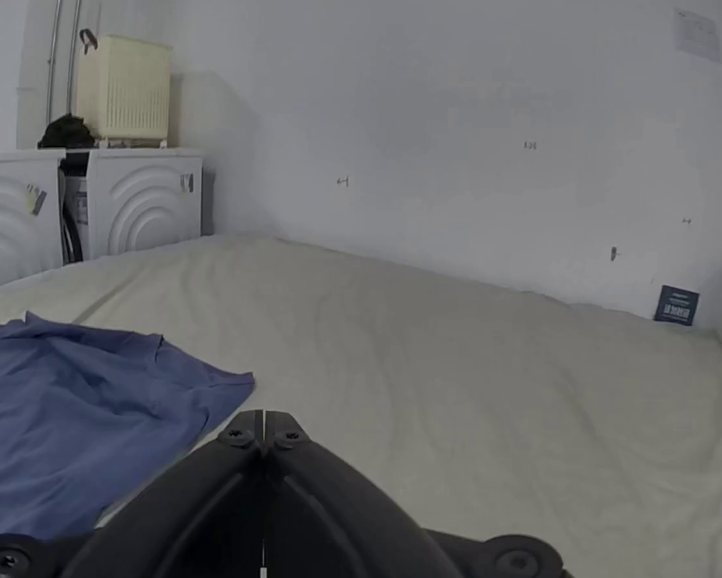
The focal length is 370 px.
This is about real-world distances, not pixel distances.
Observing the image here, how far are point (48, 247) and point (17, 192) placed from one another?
0.20 m

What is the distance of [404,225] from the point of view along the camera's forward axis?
1.28 meters

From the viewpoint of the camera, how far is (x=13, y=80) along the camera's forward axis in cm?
103.5

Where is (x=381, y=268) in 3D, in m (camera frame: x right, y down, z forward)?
(0.063, -0.062, 1.146)

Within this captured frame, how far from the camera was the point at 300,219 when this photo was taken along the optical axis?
142.2 cm

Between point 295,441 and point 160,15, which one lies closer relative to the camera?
point 295,441

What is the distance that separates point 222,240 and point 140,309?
0.64 metres

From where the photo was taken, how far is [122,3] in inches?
54.53

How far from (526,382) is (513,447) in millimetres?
183

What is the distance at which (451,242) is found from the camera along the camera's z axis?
4.066 ft

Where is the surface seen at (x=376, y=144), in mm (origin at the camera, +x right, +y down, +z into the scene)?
(71, -501, 1243)

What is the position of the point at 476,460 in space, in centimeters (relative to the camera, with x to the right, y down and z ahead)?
(15.0, 20.8, 42.0)

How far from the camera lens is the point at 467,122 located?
111.8 cm

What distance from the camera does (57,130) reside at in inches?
37.58

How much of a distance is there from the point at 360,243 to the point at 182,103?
44.20 inches

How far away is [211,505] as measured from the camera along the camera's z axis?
0.07 meters

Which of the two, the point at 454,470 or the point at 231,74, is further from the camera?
the point at 231,74

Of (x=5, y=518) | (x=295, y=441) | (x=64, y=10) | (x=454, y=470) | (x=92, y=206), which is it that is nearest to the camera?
(x=295, y=441)

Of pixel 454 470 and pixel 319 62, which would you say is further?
pixel 319 62

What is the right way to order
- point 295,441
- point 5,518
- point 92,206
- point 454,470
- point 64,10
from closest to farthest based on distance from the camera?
point 295,441 → point 5,518 → point 454,470 → point 92,206 → point 64,10

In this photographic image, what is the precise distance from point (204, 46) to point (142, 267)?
3.968 ft

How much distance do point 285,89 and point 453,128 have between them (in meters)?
0.67

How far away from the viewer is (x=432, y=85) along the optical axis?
111.8 cm
